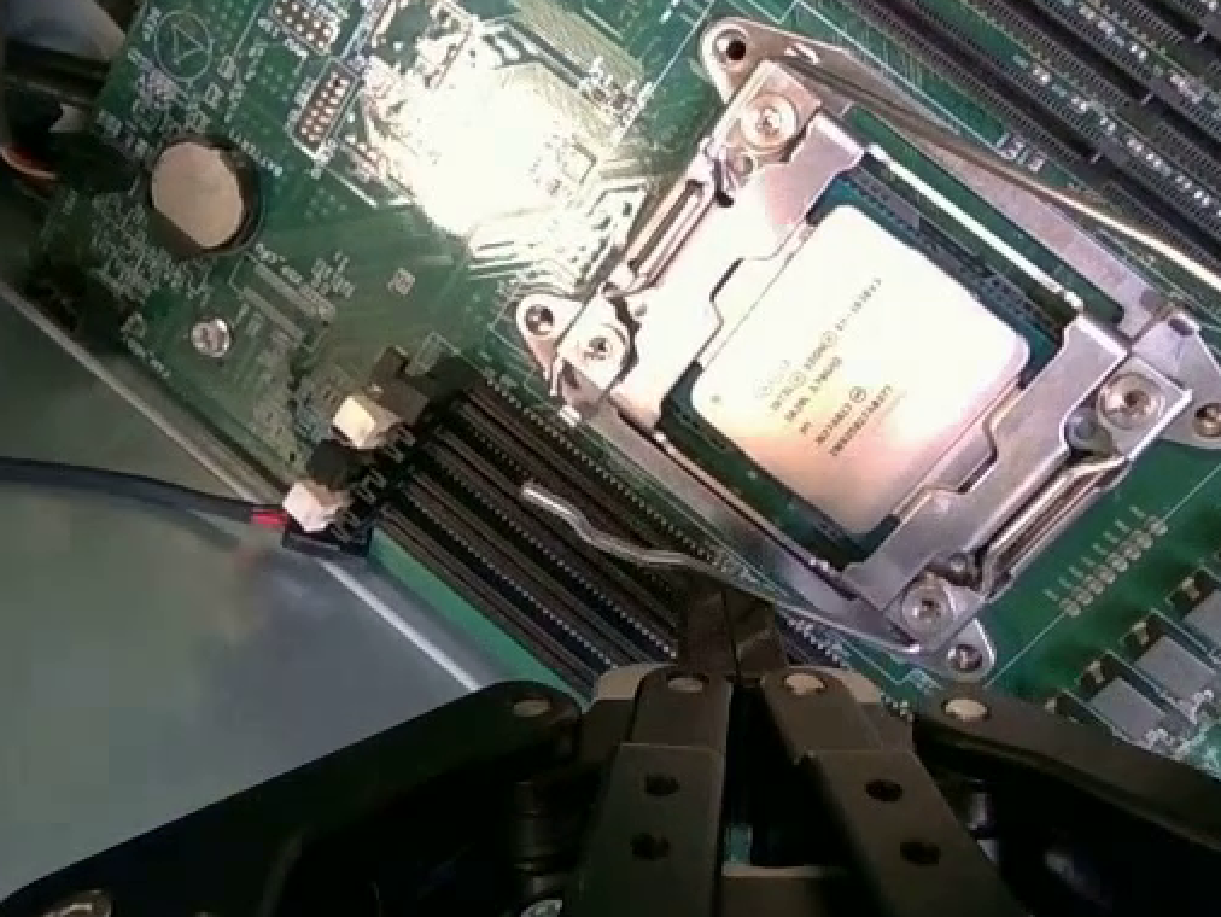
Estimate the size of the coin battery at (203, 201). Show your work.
Actual span ≈ 2.2 cm
Endpoints: (203, 136), (203, 254)
Span in the image = 254 - 136 = 118 px
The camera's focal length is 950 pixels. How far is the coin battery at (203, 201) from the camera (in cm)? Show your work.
Distance from the camera = focal length * actual span / span in the image = 950 * 2.2 / 118 = 17.7 cm
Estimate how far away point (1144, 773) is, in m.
0.089
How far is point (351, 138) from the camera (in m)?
0.170
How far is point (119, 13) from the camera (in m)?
0.193
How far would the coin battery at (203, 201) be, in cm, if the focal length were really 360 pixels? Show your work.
Distance from the camera = focal length * actual span / span in the image = 360 * 2.2 / 118 = 6.7 cm
